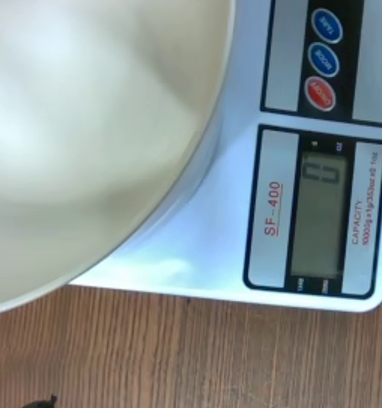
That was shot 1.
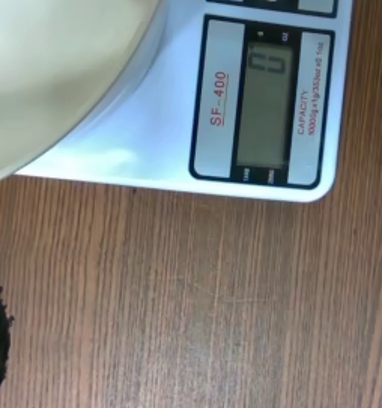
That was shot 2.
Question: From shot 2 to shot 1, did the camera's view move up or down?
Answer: up

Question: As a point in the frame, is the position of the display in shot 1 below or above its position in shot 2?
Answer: below

